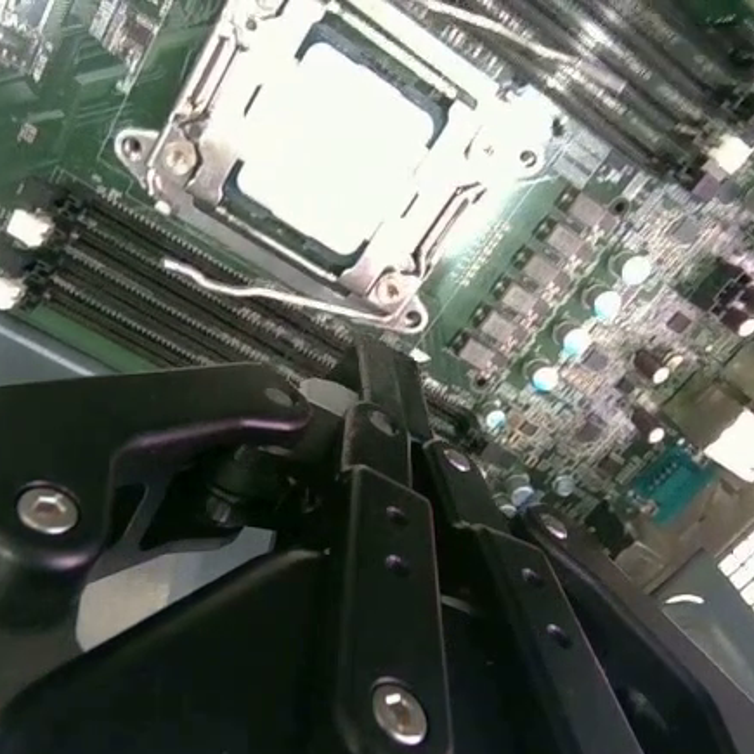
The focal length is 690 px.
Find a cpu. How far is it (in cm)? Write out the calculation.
Position in the image: (335, 141)
Edge pixels: (285, 221), (380, 78)
Size in pixels = sqrt((380 - 285)^2 + (221 - 78)^2) = 172 px
Actual size: about 4.4 cm
Distance from the camera = focal length * actual size / size in pixels = 690 * 4.4 / 172 = 17.7 cm
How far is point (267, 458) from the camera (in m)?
0.107
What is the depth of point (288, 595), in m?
0.081
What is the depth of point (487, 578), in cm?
9.3
